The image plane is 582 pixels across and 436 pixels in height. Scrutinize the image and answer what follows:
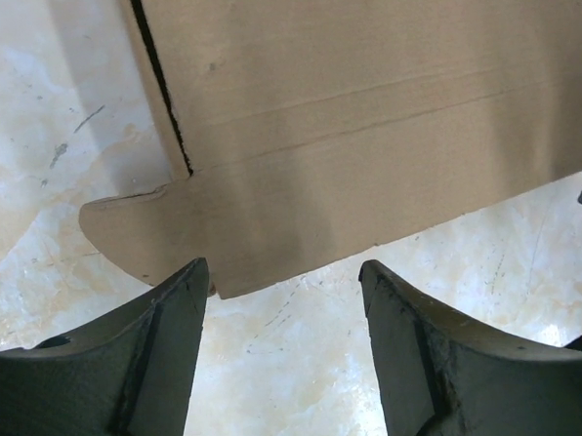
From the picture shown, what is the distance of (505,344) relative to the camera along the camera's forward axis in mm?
71

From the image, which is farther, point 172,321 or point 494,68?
point 494,68

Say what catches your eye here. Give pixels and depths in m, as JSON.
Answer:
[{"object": "box", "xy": [360, 133], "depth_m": 0.173}]

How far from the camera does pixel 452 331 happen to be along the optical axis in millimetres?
82

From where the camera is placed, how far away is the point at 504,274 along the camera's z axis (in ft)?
0.990

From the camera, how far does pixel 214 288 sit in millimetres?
162

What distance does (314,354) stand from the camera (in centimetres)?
24.7

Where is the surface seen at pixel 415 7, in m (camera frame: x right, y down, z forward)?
(0.058, -0.098, 0.177)

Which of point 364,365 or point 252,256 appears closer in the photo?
point 252,256

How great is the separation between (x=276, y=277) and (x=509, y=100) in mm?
155

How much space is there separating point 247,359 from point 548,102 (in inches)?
8.99

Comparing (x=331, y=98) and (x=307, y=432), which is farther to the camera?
(x=307, y=432)

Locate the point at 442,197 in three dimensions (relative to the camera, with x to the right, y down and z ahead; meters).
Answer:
(0.078, -0.010, 0.195)

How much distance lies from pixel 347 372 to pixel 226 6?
225 millimetres

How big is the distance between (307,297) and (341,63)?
0.140m

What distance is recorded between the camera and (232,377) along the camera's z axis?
0.228m

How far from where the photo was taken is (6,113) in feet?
0.578

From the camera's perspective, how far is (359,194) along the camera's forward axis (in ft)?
0.582
